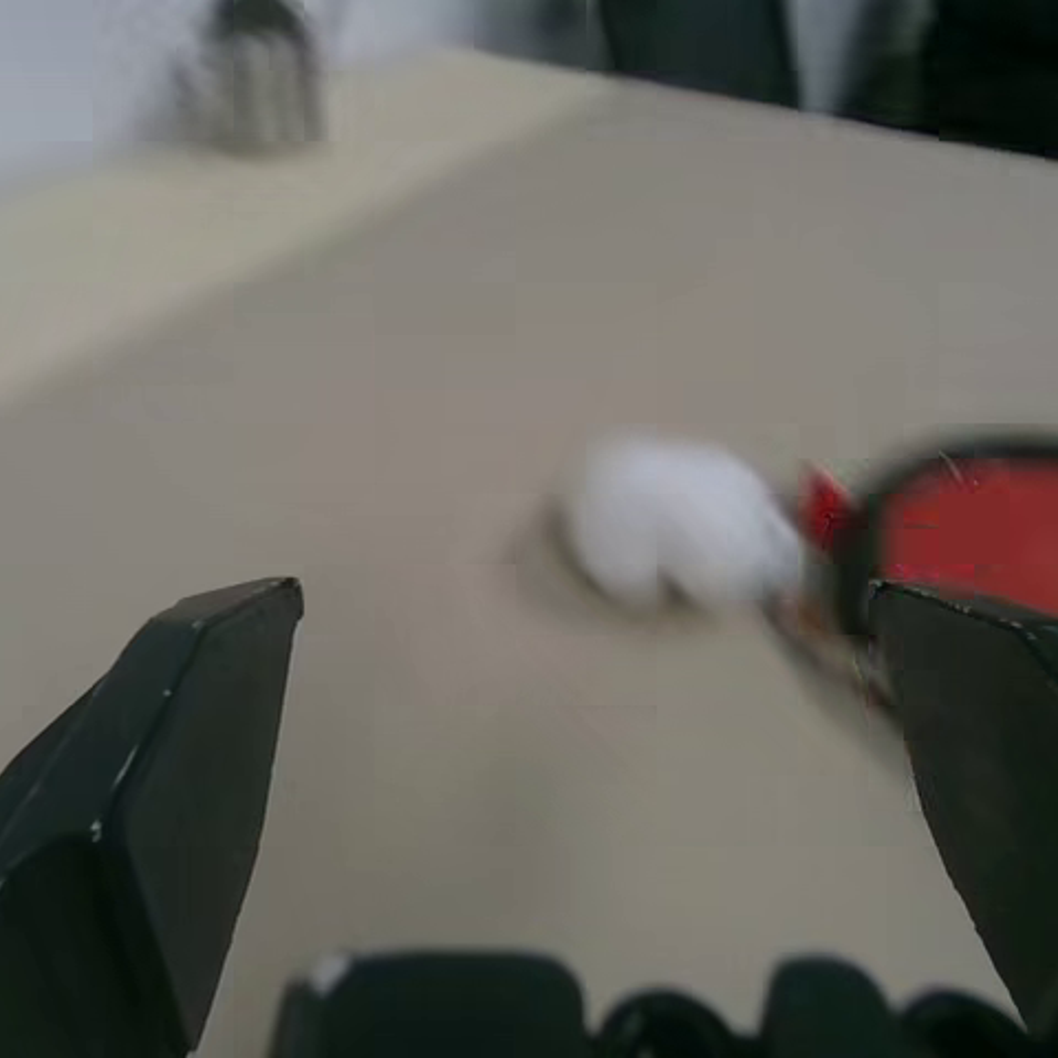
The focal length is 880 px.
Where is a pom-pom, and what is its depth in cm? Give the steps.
Pixel: (675, 523)
Endpoints: (560, 523), (792, 523)
Span in the image = 792 - 560 = 232 px
Physical span: about 8.0 cm
Depth = focal length * physical span / span in the image = 880 * 8.0 / 232 = 30.3 cm
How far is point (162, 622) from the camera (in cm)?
7.7
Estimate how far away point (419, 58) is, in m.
0.812
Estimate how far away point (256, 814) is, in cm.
8.6
